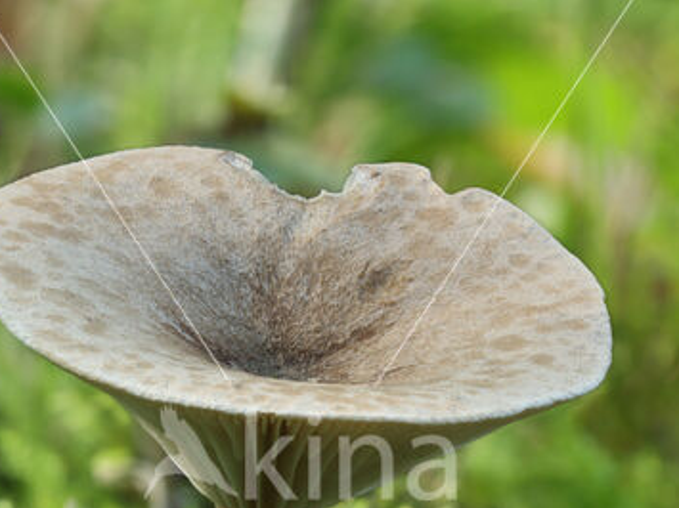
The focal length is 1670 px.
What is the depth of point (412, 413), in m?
0.127
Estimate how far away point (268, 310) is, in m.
0.163
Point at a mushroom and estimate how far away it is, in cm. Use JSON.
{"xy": [285, 359], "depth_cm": 16.1}
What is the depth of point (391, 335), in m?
0.156
